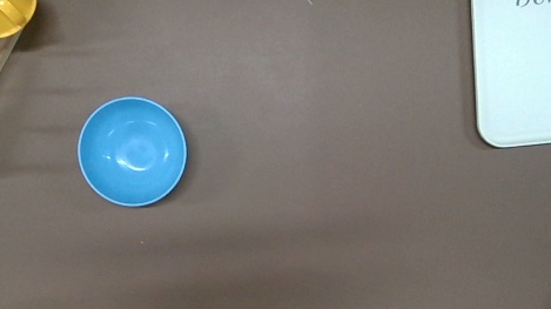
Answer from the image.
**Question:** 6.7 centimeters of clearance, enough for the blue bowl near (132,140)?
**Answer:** No

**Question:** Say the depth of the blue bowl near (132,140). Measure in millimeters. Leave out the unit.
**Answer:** 598

